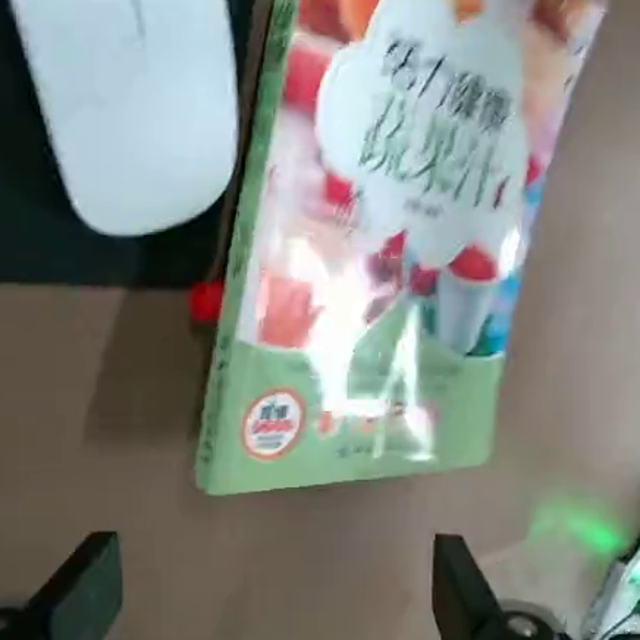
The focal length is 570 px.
To center the colourful cover at (407, 124) on the tool axis, the gripper moves 46 millimeters to the right and 136 millimeters up.
Ignoring sideways offset, the colourful cover at (407, 124) is ahead of the fingertips along the approach axis by 93 millimeters.
